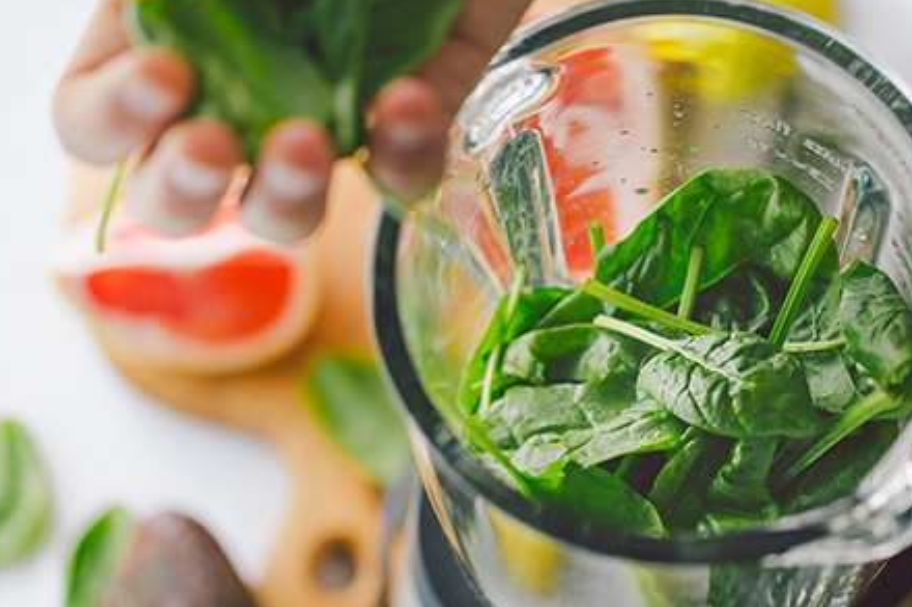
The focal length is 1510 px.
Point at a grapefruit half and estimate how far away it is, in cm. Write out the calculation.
Location: (191, 291)
Endpoints: (54, 274), (318, 305)
Apparent size = sqrt((318 - 54)^2 + (305 - 274)^2) = 266 px
Physical size: about 9.8 cm
Depth = focal length * physical size / apparent size = 1510 * 9.8 / 266 = 55.6 cm
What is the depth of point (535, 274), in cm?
44.0
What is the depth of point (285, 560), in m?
0.549
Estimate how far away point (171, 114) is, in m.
0.314
